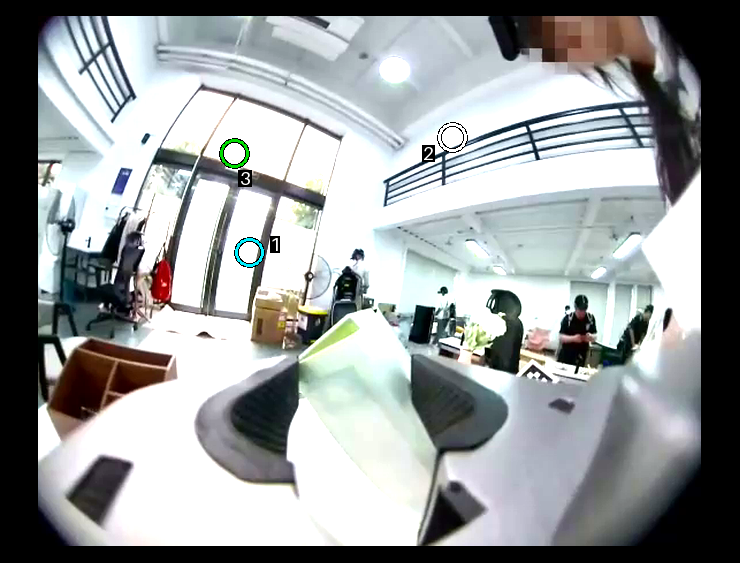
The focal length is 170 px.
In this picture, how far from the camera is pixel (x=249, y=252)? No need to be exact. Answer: 9 ft.
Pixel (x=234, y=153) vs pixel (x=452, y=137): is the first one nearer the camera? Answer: Yes.
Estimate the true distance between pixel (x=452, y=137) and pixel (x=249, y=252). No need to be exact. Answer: 14 ft.
